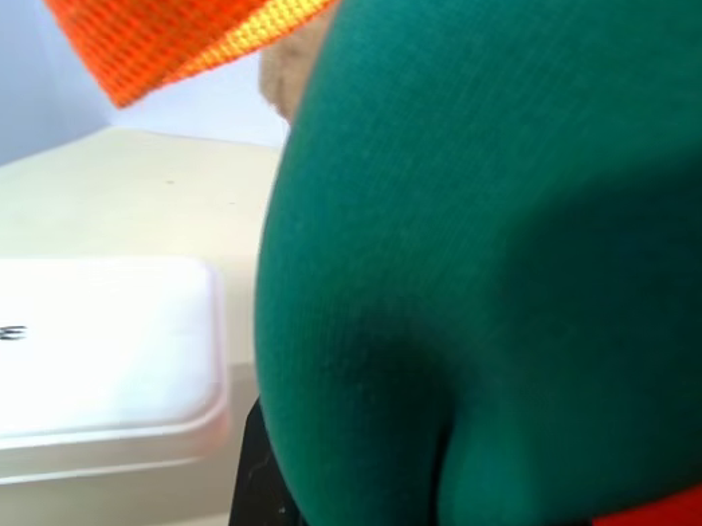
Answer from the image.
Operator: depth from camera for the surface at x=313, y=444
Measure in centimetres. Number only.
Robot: 5.7
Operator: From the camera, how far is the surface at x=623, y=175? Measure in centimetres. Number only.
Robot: 4.9
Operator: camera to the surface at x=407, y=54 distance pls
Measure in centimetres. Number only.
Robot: 5.1
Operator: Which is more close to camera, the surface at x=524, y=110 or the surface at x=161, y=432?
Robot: surface at x=524, y=110
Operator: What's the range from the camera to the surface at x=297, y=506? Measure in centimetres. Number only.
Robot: 6.0
